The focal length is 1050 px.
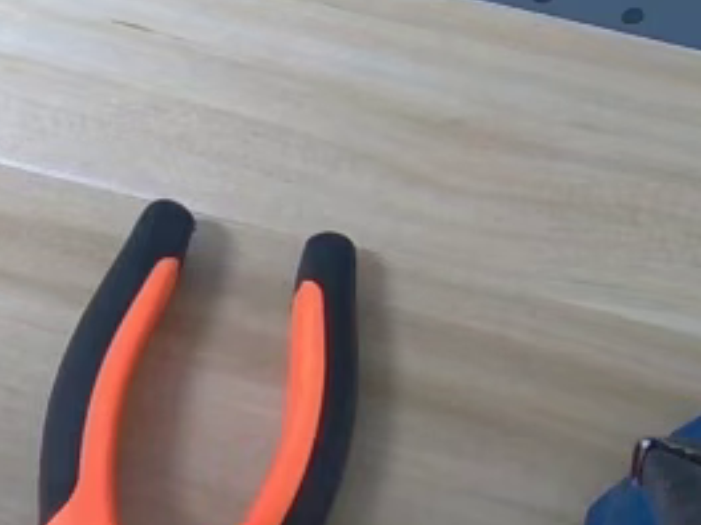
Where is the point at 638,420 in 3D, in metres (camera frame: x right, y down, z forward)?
(0.056, 0.032, 0.217)

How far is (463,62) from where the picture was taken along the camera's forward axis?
0.279 metres

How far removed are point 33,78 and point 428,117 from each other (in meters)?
0.094

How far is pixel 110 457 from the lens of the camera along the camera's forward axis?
17.0cm

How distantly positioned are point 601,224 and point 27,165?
0.424 feet

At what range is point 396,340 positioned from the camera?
0.218m

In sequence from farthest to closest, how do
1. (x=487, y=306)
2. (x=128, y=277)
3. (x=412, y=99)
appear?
1. (x=412, y=99)
2. (x=487, y=306)
3. (x=128, y=277)

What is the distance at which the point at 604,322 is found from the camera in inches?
9.17

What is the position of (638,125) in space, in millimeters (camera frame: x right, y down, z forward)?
(69, -32, 277)

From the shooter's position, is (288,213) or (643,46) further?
(643,46)

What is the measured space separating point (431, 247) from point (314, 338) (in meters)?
0.049

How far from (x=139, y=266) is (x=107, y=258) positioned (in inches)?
0.78

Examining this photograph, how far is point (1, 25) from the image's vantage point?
255mm

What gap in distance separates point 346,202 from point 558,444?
0.232 feet

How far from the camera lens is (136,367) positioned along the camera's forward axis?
18.8cm

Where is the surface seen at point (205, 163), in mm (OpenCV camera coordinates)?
(-33, -22, 239)

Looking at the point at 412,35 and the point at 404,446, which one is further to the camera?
the point at 412,35

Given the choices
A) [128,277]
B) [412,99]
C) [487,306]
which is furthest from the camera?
[412,99]

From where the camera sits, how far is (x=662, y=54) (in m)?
0.297

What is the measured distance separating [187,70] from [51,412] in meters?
0.110

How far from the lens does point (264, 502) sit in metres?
0.172

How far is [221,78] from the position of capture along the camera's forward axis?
25.8 cm
